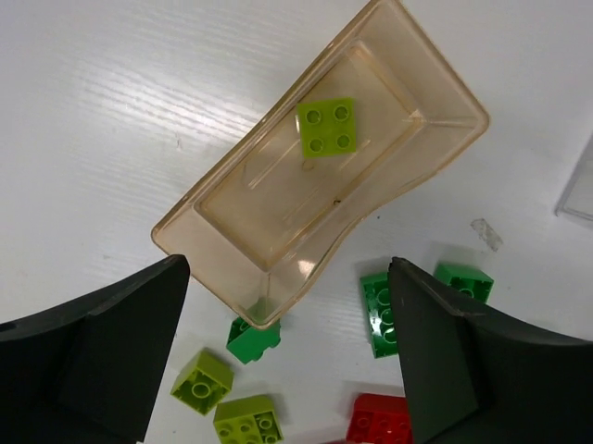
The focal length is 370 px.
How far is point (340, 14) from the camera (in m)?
0.21
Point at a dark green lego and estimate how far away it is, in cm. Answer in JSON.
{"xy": [468, 279], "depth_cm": 24.3}
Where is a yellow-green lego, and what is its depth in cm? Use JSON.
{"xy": [205, 381], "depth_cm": 25.8}
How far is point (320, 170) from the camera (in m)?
0.24
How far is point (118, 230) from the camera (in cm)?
24.7
